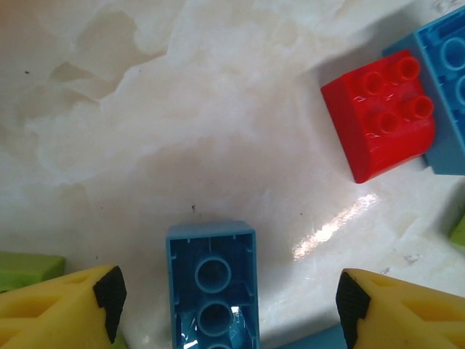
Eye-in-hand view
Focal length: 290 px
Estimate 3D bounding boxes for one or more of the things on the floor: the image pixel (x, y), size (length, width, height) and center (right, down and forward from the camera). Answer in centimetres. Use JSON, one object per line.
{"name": "red toy brick", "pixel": [381, 112], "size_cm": [4.5, 3.3, 2.3], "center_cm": [6.4, -2.4, 12.3]}

